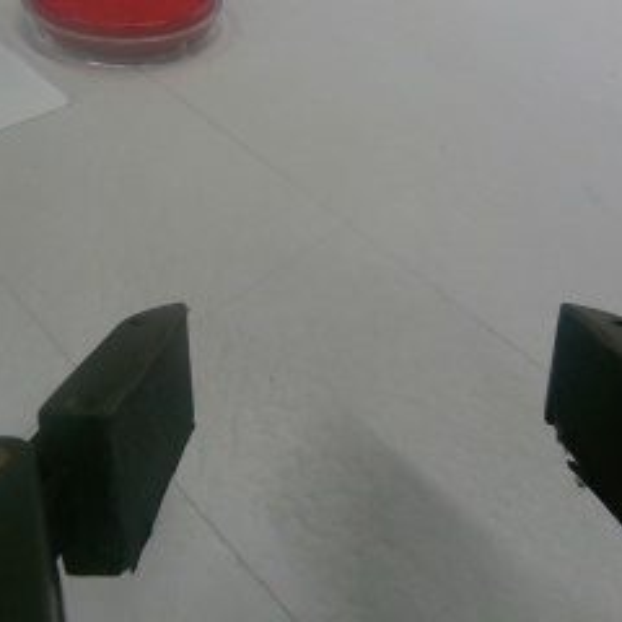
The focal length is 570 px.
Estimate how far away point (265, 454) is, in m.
0.13
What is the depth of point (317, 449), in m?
0.13
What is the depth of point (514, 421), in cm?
14.5
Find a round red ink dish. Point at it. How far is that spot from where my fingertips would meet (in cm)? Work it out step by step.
Where the fingertips would meet: at (365, 343), depth ≈ 11.2 cm
Round red ink dish: at (104, 32), depth ≈ 21.2 cm
Forward = object depth − fingertip depth = 21.2 − 11.2 = 10.0 cm
Right of the fingertips ≈ -9.1 cm
Down from the fingertips ≈ -11.2 cm
Straight-line distance = √(forward² + right² + down²) = √(10.0² + (-9.1)² + (-11.2)²) = 17.6 cm
